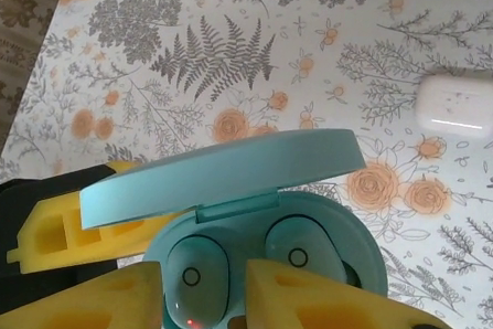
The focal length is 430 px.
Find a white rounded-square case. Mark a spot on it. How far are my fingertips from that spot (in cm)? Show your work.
Where the fingertips would meet: at (203, 279), depth ≈ 9.3 cm
White rounded-square case: at (460, 103), depth ≈ 32.0 cm
Forward = object depth - fingertip depth = 32.0 - 9.3 = 22.7 cm
Right of the fingertips ≈ 19.5 cm
Down from the fingertips ≈ -4.5 cm
Distance = √(forward² + right² + down²) = √(22.7² + 19.5² + (-4.5)²) = 30.3 cm
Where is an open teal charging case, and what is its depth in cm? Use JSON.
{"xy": [363, 258], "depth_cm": 9.5}
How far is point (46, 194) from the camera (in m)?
0.126
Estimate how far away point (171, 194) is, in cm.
7.4
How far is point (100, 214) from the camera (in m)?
0.080
